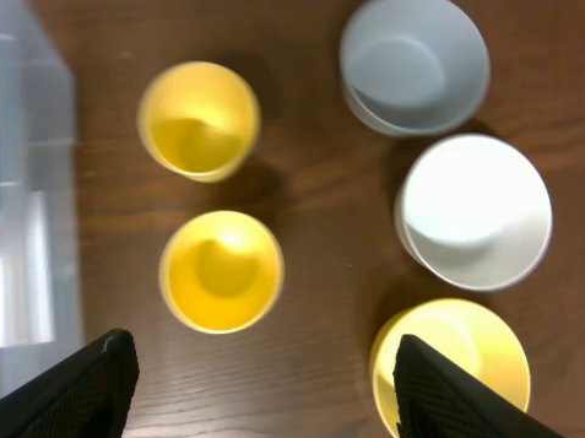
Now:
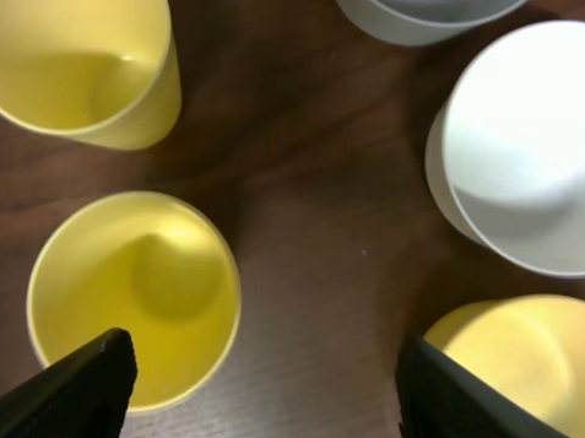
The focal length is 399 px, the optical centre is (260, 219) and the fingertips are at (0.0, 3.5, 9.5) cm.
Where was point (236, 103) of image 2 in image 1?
[279, 160]
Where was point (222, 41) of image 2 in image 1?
[273, 118]
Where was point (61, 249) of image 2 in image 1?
[180, 244]
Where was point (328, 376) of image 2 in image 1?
[317, 345]
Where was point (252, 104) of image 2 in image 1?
[288, 161]
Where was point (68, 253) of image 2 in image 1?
[181, 246]
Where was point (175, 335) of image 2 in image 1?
[224, 306]
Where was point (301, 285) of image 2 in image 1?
[306, 283]
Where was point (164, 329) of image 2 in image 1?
[216, 302]
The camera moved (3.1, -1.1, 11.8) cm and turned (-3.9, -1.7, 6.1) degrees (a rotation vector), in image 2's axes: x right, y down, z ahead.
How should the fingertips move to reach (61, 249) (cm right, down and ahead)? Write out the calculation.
Same point in image 1: (180, 244)
Lens distortion: small
Corrected for the turn = (180, 244) rotated by (3.9, 1.7, -6.1) degrees = (194, 224)
Disparity in x = 194 - 61 = 133 px
Pixels from centre = 194 - 260 = -66 px
Depth = (focal length * move right - pixels from centre * move ahead) / disparity = (399 * 3.1 - (-66) * 11.8) / 133 = (1236.9 - (-778.8)) / 133 = 2015.7 / 133 = 15.2 cm
Right of the camera = (x - centre x) * depth / focal length = (61 - 260) * 15.2 / 399 = -7.6 cm
Down from the camera = (y - centre y) * depth / focal length = (249 - 219) * 15.2 / 399 = 1.1 cm
Offset = (right, down, depth) - fingertips = (-7.6, 1.1, 15.2) - (0.0, 3.5, 9.5) = (-7.6, -2.4, 5.7) cm
Between the fingers? no
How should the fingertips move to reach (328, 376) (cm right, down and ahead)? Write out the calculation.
Same point in image 1: (317, 345)
Lens distortion: small
Corrected for the turn = (317, 345) rotated by (3.9, 1.7, -6.1) degrees = (339, 309)
Disparity in y = 309 - 376 = -67 px
Pixels from centre = 309 - 219 = 90 px
Depth = (focal length * move down - pixels from centre * move ahead) / disparity = (399 * (-1.1) - 90 * 11.8) / (-67) = (-438.9 - 1062) / (-67) = -1500.9 / (-67) = 22.4 cm
Right of the camera = (x - centre x) * depth / focal length = (328 - 260) * 22.4 / 399 = 3.8 cm
Down from the camera = (y - centre y) * depth / focal length = (376 - 219) * 22.4 / 399 = 8.8 cm
Offset = (right, down, depth) - fingertips = (3.8, 8.8, 22.4) - (0.0, 3.5, 9.5) = (3.8, 5.3, 12.9) cm
Between the fingers? no
